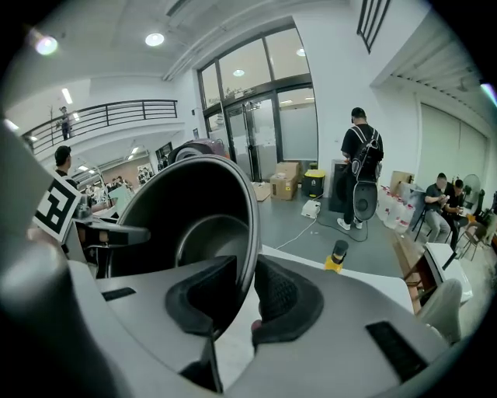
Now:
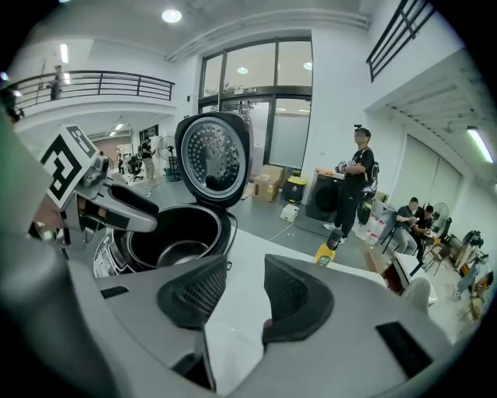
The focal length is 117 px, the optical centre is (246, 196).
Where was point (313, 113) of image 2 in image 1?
[317, 100]
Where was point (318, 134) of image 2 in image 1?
[328, 120]
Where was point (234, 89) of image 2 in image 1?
[235, 93]
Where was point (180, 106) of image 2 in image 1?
[187, 120]
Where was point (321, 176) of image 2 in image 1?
[338, 165]
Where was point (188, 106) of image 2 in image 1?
[194, 120]
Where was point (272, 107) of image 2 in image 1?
[275, 103]
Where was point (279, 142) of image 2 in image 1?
[289, 137]
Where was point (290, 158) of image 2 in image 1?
[303, 151]
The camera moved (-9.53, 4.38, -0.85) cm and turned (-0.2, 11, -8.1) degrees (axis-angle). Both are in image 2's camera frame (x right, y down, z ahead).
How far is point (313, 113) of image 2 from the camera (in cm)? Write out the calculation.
Match in image 1: (317, 100)
Lens distortion: too large to triangulate
Depth by eye ≈ 202.5 cm
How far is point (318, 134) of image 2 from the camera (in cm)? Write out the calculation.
Match in image 1: (328, 120)
Lens distortion: too large to triangulate
Depth by eye ≈ 213.0 cm
